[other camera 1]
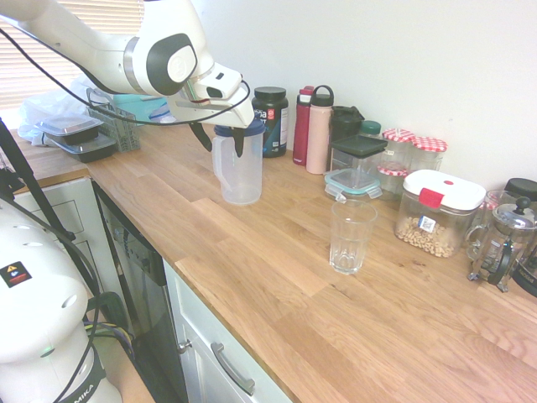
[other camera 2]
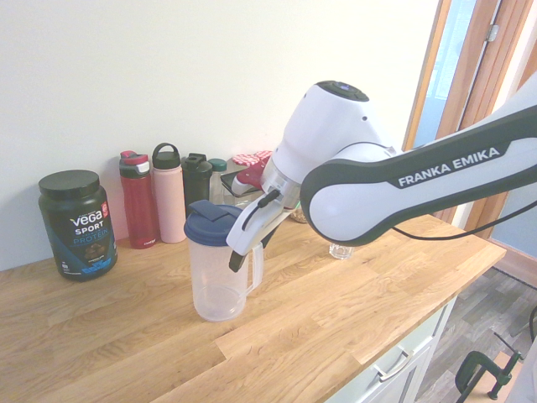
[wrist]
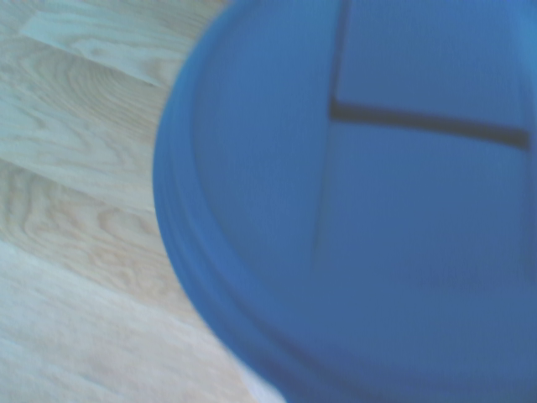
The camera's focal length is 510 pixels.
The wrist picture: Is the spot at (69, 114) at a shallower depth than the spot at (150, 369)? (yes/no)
no
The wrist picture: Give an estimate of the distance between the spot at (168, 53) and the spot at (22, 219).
roughly 16.2 cm
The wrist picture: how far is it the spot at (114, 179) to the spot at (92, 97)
roughly 7.2 cm
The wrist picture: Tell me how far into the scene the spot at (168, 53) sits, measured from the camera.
roughly 39.3 cm
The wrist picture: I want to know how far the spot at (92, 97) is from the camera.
roughly 37.2 cm
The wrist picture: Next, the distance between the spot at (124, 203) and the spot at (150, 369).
roughly 10.7 cm
